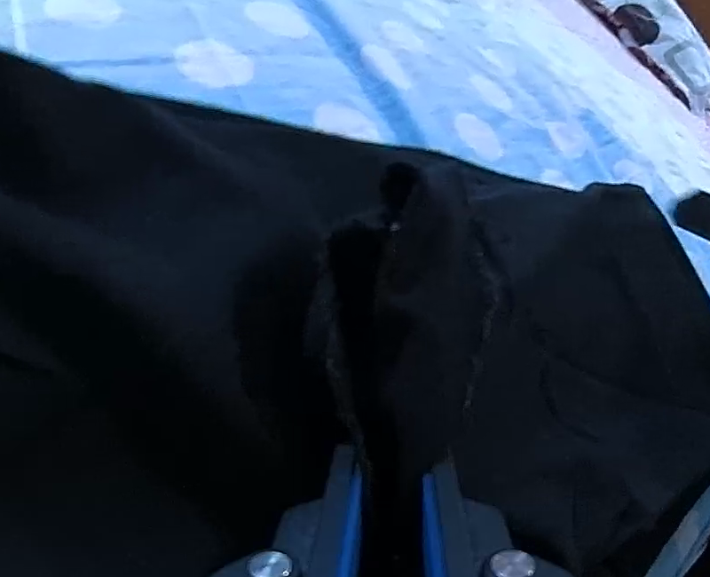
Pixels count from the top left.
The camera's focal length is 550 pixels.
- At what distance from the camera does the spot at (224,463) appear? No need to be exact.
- Approximately 11 centimetres
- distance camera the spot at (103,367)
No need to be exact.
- Approximately 10 centimetres
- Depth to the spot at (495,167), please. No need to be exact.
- Approximately 25 centimetres
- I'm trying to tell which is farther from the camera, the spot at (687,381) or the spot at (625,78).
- The spot at (625,78)
